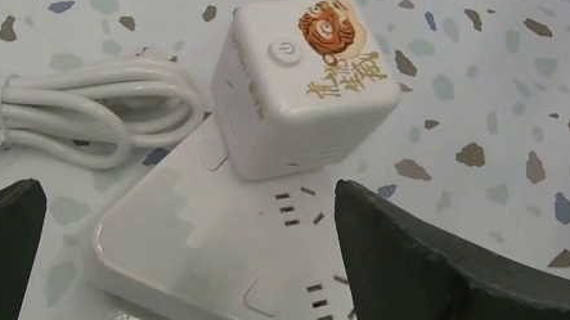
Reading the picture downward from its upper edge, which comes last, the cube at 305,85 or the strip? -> The strip.
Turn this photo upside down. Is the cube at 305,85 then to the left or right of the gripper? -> Left.
